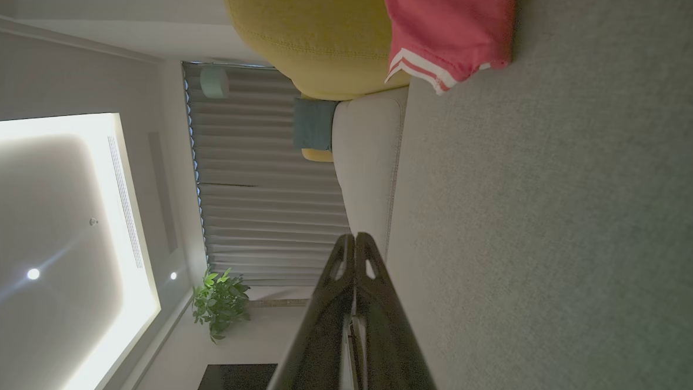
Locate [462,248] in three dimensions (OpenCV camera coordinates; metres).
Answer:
(0.088, 0.040, 0.214)

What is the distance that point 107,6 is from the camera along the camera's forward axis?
63.27 inches

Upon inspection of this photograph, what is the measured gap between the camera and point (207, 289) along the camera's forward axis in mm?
3473

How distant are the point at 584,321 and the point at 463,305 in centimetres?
9.3

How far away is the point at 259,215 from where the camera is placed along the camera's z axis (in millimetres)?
4028

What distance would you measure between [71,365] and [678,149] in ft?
11.048

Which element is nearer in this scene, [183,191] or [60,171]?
[60,171]

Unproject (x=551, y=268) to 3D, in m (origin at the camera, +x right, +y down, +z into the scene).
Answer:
(0.102, 0.036, 0.138)

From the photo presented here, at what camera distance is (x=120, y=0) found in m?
1.603

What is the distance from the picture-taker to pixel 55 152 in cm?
208.8

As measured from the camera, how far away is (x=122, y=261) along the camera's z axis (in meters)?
2.776

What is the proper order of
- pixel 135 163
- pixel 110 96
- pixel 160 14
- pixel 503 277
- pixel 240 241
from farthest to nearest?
pixel 240 241 > pixel 135 163 > pixel 110 96 > pixel 160 14 > pixel 503 277

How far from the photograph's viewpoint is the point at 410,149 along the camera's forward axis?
35.3 centimetres

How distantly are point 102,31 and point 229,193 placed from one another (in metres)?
2.239

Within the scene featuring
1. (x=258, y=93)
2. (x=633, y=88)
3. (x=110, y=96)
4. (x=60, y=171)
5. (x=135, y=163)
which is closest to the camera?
(x=633, y=88)

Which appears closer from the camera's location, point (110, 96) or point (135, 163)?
point (110, 96)

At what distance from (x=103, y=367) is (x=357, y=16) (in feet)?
11.495

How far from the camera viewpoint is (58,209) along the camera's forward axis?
2.108 m

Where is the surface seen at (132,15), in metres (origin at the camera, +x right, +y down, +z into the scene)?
(-1.162, -0.976, 1.629)

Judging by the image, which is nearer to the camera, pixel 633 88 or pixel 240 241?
pixel 633 88

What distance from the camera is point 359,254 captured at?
3.49 inches

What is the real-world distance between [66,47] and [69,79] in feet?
0.742

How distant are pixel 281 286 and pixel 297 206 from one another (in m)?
1.286
